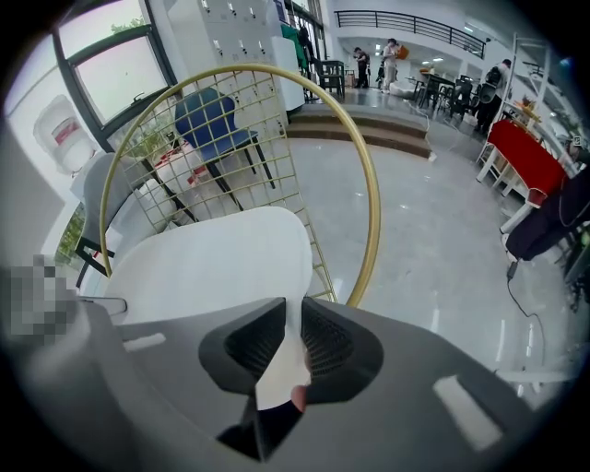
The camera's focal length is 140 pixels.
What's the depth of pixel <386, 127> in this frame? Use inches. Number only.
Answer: 47.2
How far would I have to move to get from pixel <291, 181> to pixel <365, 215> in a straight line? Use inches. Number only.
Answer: 23.7
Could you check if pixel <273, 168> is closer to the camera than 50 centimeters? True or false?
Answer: false
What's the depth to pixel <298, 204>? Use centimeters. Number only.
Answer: 91.3
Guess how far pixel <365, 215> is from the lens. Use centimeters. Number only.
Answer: 75.6
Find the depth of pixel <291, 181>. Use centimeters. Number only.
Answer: 104.8
